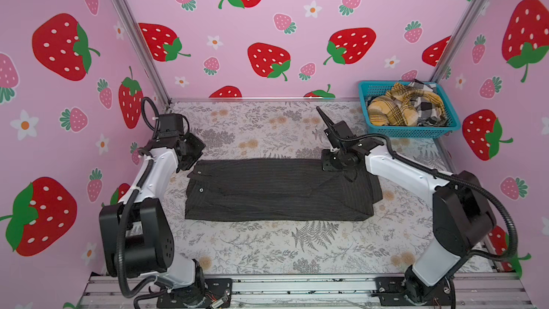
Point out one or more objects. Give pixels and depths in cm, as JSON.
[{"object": "yellow plaid shirt", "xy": [397, 106], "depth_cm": 107.3}, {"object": "teal plastic basket", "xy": [392, 108], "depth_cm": 106.0}]
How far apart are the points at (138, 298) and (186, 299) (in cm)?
11.3
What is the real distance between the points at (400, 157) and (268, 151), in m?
0.57
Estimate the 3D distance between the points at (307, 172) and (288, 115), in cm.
30.3
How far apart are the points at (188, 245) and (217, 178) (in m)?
0.23
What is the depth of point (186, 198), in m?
0.93
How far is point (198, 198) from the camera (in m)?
0.92
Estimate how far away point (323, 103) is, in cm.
122.7
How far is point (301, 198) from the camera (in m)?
0.92
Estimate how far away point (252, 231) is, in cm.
86.8
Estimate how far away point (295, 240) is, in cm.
85.0
